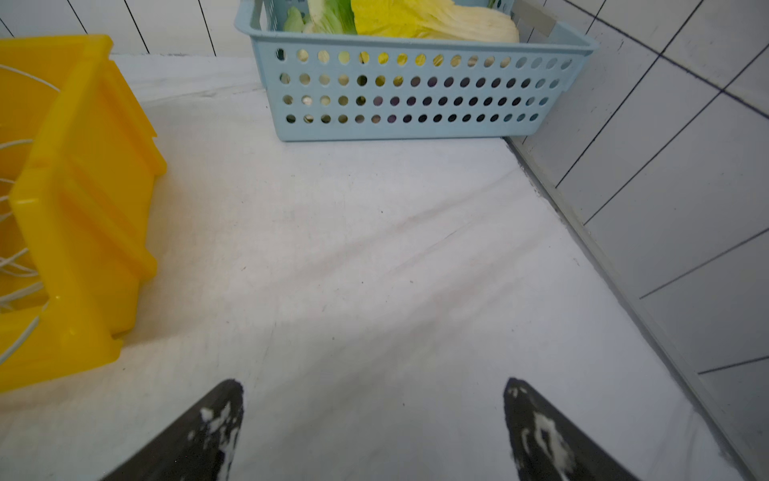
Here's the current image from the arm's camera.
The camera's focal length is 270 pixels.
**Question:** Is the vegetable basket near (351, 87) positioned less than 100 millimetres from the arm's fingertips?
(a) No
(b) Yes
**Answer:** a

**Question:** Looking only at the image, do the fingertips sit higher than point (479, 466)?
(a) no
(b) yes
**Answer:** b

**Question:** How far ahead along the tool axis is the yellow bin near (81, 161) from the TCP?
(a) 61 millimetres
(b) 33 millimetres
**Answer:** a

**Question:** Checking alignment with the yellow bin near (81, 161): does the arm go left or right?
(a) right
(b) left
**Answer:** b

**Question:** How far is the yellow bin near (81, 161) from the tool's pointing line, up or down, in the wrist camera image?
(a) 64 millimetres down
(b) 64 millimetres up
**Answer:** b

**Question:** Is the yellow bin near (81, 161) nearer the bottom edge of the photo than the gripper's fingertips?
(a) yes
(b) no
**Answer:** b

